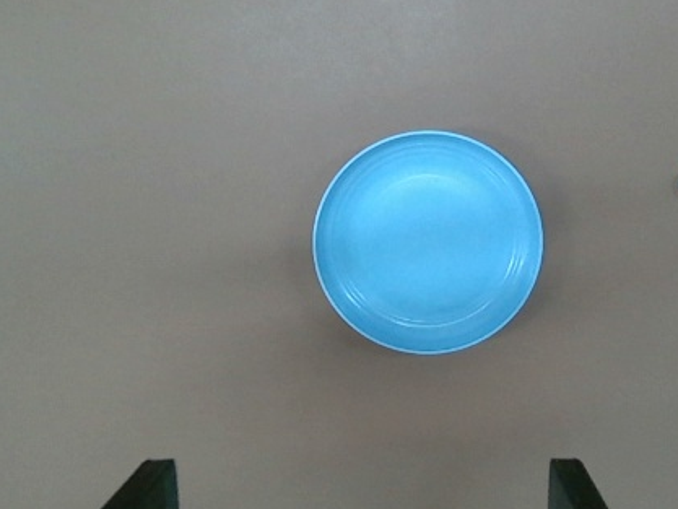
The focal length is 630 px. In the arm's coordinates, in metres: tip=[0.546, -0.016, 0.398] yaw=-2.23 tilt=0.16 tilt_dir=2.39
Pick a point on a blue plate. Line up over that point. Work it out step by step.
Blue plate: at (426, 226)
Spot straight below the gripper: (398, 196)
Offset right in the picture ≈ 0.024 m
Offset up in the picture ≈ -0.027 m
Picture right, in the arm's axes = (cos(yaw), sin(yaw)) = (cos(-2.23), sin(-2.23)) = (-0.612, -0.790)
Picture up, in the arm's axes = (-sin(yaw), cos(yaw)) = (0.790, -0.612)
Move = offset right * picture right + offset up * picture up = 0.024 * (-0.612, -0.790) + (-0.027) * (0.790, -0.612) = (-0.036, -0.002) m
Target = tip + move = (0.546, -0.016) + (-0.036, -0.002) = (0.510, -0.018) m
Length of the move = sqrt((-0.036)^2 + (-0.002)^2) = 0.036 m
Lined up before the move (within 0.02 m)? 0.036 >= 0.02, so no
